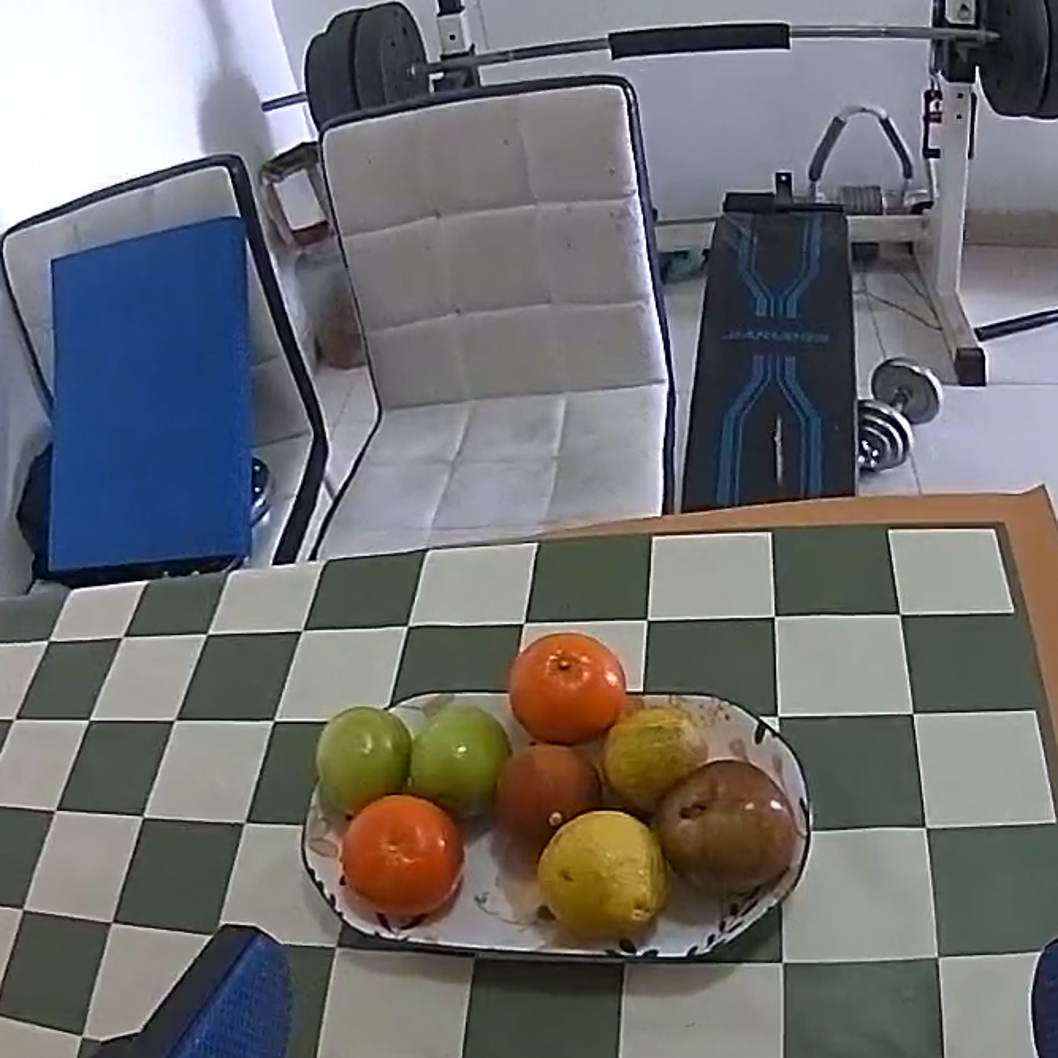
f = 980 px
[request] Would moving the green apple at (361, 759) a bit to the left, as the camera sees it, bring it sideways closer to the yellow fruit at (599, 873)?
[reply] No.
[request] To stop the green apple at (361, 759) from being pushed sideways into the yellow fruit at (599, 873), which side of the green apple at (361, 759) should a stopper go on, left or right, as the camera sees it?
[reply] Right.
